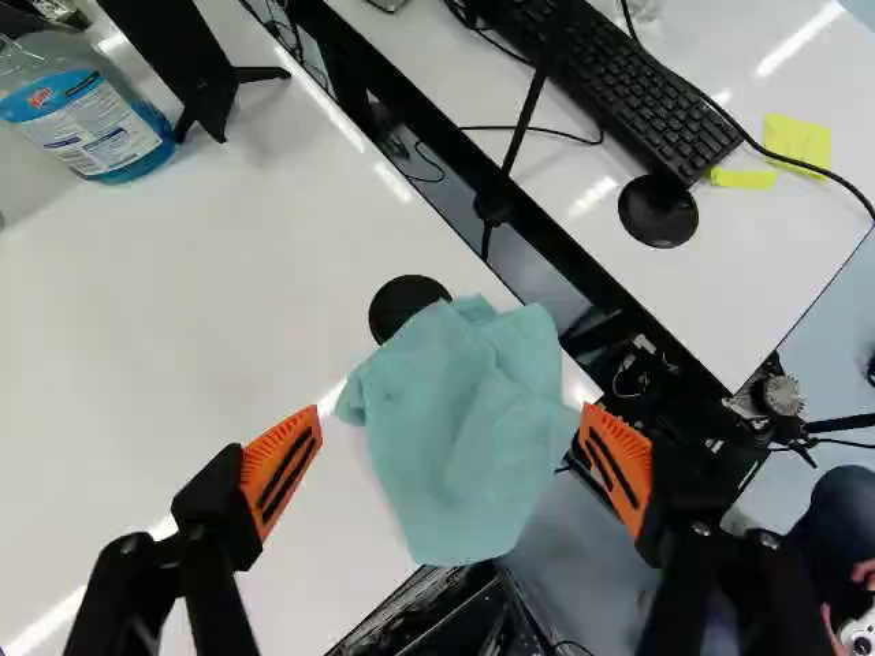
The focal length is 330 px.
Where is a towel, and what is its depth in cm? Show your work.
Location: (458, 424)
Edges: (415, 314), (527, 521)
Size in the image = √((527 − 415)² + (521 − 314)²) = 235 px
True size ≈ 20.4 cm
Depth = focal length × true size / size in the image = 330 × 20.4 / 235 = 28.6 cm
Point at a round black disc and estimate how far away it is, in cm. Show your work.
Location: (408, 304)
Edges: (368, 323), (435, 280)
Size in the image = √((435 − 368)² + (323 − 280)²) = 80 px
True size ≈ 8.1 cm
Depth = focal length × true size / size in the image = 330 × 8.1 / 80 = 33.4 cm
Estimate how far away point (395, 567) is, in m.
0.285
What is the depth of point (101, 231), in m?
0.348
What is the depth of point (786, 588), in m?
0.085
